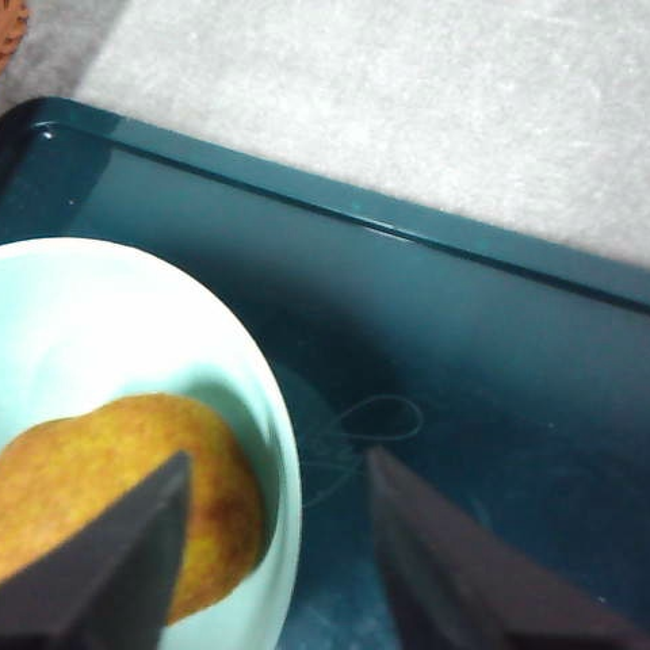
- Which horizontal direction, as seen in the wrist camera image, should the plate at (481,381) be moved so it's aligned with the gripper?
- left
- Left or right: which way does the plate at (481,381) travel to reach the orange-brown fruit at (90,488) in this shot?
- left
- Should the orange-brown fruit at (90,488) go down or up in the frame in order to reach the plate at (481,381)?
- up
